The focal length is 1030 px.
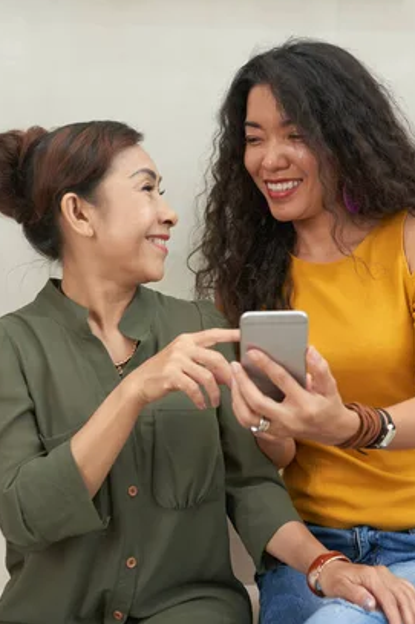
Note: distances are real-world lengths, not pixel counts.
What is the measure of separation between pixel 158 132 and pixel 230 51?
23 centimetres

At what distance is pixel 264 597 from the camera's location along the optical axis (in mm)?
1606

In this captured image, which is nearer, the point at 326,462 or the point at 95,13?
the point at 326,462

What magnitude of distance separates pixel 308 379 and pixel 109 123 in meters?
0.54

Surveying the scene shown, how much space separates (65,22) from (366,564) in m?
1.28

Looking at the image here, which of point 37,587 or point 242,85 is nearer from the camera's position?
point 37,587

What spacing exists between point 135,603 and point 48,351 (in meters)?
0.39

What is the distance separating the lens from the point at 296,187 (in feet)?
5.65

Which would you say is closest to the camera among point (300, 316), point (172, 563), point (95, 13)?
point (300, 316)

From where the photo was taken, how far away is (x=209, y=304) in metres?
1.78

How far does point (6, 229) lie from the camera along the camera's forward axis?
2.19 m

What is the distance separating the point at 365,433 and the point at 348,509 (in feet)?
0.75

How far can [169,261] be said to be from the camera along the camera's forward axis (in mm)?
2219

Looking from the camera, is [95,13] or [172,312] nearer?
[172,312]

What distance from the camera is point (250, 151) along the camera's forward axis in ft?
5.78

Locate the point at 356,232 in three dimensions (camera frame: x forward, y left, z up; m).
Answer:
(1.75, -0.25, 0.14)

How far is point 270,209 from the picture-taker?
1.80 m

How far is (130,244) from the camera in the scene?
5.19ft

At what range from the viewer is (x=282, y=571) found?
1.60 meters

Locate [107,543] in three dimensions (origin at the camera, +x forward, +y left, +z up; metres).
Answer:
(1.53, 0.15, -0.34)

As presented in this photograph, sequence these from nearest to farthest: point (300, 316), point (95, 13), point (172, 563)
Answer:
point (300, 316) < point (172, 563) < point (95, 13)

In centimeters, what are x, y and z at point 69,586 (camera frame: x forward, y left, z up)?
(150, 20, -39)

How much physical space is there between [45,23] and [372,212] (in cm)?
88
